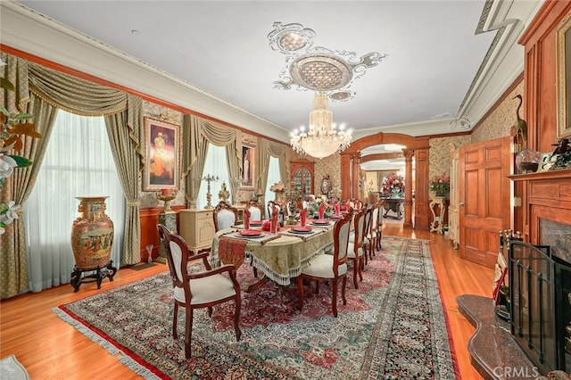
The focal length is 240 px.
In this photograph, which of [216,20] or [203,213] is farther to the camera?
[203,213]

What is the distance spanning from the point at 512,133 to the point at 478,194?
124 cm

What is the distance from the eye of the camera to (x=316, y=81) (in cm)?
421

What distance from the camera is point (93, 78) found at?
356 cm

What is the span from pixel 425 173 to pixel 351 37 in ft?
18.8

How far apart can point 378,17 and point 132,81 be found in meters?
3.81

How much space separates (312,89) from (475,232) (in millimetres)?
3916

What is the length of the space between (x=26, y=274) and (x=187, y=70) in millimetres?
3559

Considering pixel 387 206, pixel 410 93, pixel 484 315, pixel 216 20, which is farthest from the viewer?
pixel 387 206

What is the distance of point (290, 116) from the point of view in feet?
21.9

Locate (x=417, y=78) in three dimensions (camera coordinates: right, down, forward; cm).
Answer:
(234, -199, 432)

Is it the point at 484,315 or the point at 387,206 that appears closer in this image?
the point at 484,315

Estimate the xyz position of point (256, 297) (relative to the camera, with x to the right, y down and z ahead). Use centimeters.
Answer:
(-35, 130, 294)

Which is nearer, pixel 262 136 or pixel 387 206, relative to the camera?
pixel 262 136

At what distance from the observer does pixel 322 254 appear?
10.3 feet

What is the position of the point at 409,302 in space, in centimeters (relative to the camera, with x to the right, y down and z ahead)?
(144, 130, 281)

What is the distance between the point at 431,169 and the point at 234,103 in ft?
19.9

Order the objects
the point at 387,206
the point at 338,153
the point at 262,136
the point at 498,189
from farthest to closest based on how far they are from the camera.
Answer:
the point at 387,206 → the point at 338,153 → the point at 262,136 → the point at 498,189

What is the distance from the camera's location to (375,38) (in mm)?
3170

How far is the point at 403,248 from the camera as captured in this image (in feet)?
17.3

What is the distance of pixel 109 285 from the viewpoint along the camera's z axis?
129 inches

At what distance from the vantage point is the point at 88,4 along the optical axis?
2598 millimetres

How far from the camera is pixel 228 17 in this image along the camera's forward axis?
9.16 feet
